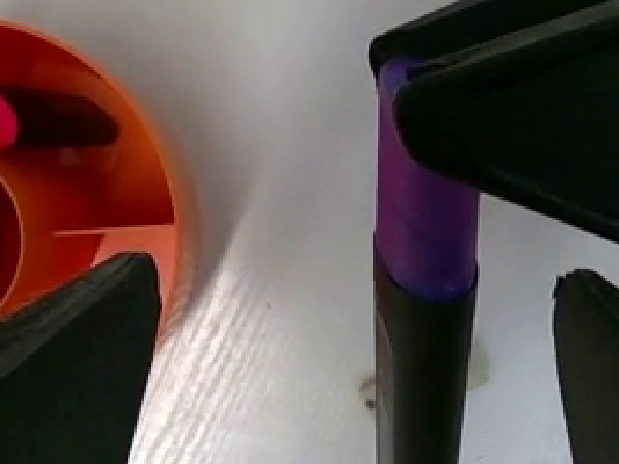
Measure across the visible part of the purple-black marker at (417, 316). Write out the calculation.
True span ≈ 1.6 cm
Opposite edges: (377, 315), (472, 318)
Span in the image = sqrt((472 - 377)^2 + (318 - 315)^2) = 95 px
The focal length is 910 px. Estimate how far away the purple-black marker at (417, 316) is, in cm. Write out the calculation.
Depth = focal length * true span / span in the image = 910 * 1.6 / 95 = 15.3 cm
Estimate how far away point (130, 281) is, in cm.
13.8
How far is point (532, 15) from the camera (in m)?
0.15
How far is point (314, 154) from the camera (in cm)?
40.0
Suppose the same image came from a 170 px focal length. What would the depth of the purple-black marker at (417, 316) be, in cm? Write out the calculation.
Depth = focal length * true span / span in the image = 170 * 1.6 / 95 = 2.9 cm
